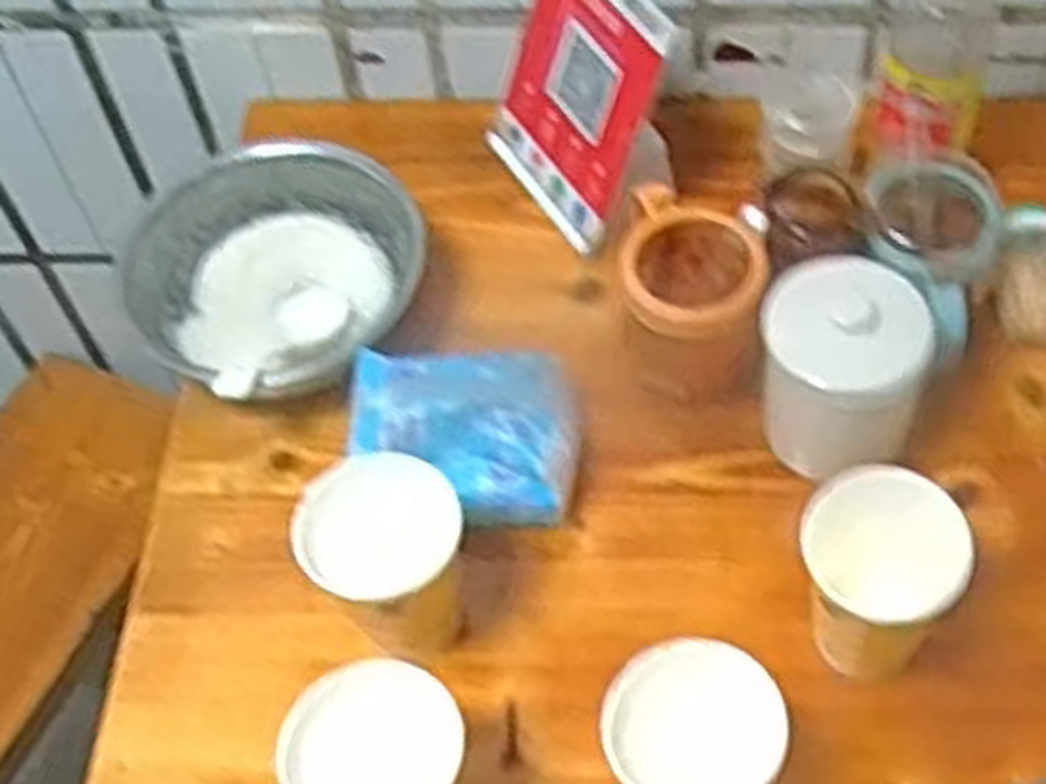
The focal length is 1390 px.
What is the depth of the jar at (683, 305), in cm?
82.1
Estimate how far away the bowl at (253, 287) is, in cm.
84.9
